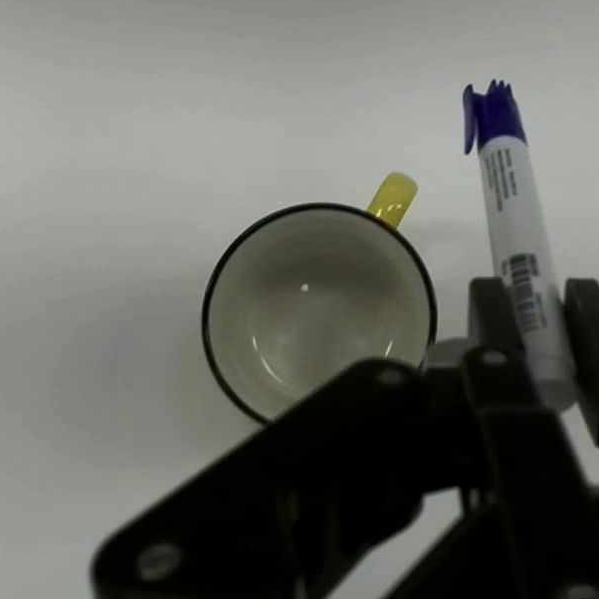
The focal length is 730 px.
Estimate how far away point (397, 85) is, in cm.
41.2
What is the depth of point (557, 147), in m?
0.416
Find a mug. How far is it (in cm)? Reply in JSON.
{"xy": [317, 294], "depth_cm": 38.2}
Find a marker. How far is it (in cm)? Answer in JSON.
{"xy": [495, 124], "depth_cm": 21.0}
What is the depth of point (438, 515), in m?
0.373
